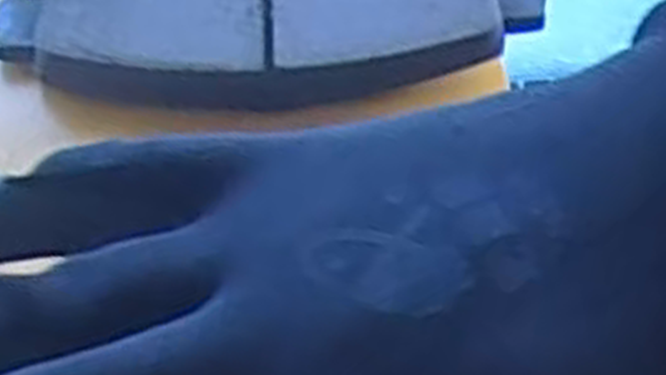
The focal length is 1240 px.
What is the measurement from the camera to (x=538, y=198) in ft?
0.706

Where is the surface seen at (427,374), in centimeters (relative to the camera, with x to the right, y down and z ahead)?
(1.5, 3.0, 20.0)

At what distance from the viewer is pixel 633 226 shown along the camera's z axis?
20.6cm

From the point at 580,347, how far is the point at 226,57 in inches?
5.58

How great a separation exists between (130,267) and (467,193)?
0.065 m

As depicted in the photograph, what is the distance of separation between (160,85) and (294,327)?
119mm

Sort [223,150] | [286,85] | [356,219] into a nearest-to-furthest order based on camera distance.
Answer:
[356,219] < [223,150] < [286,85]

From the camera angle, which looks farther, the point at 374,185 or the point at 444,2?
the point at 444,2

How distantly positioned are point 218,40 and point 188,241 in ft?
0.306

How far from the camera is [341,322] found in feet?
0.683

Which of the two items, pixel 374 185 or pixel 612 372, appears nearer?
pixel 612 372

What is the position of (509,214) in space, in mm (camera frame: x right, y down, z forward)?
(31, 5, 214)

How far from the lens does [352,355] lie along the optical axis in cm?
20.4

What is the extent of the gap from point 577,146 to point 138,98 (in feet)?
0.442

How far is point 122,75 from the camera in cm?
31.3

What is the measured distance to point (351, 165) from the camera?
0.236m

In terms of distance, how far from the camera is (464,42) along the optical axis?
1.028 feet

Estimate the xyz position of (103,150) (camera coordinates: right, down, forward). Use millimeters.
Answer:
(-47, -8, 256)

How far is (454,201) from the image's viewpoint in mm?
220

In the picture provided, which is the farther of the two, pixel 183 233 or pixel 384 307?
pixel 183 233

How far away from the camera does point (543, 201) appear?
0.705 ft

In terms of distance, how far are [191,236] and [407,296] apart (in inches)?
1.93

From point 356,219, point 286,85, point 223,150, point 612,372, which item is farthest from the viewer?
point 286,85
